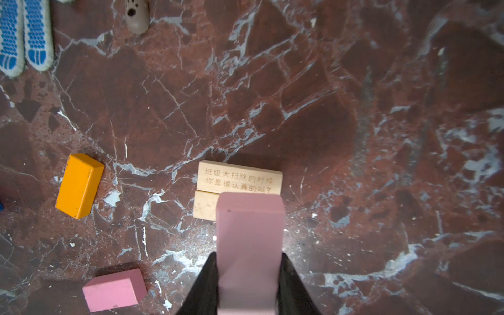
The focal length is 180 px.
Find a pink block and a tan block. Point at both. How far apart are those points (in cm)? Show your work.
Pink block: at (116, 290), depth ~ 18.4 cm
Tan block: at (221, 177), depth ~ 15.9 cm
Offset in the image plane ~ 15.9 cm
Depth offset = 18.4 - 15.9 = 2.5 cm
Distance = sqrt(offset in the image plane**2 + depth offset**2) = sqrt(15.9**2 + 2.5**2) = 16.1 cm
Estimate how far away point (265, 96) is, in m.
0.16
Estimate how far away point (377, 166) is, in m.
0.15
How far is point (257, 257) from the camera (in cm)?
7.9
